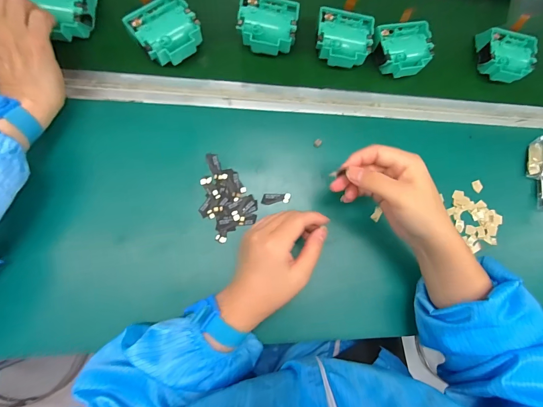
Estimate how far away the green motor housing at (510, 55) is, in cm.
46.9
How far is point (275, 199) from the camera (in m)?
0.405
